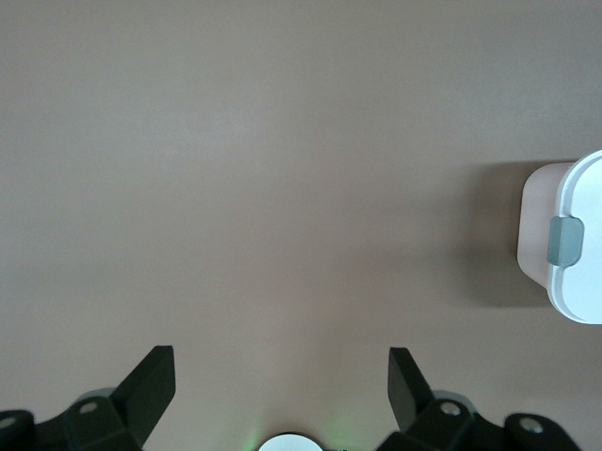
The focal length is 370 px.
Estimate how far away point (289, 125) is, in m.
0.609
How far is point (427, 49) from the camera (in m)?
0.581
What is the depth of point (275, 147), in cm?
61.7
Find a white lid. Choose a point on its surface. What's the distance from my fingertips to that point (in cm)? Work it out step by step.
Where the fingertips would meet: at (281, 367), depth ≈ 16.4 cm
White lid: at (576, 282), depth ≈ 48.3 cm
Forward = object depth - fingertip depth = 48.3 - 16.4 = 31.9 cm
Right of the fingertips ≈ 37.4 cm
Down from the fingertips ≈ 0.8 cm
Distance = sqrt(forward^2 + right^2 + down^2) = sqrt(31.9^2 + 37.4^2 + 0.8^2) = 49.2 cm
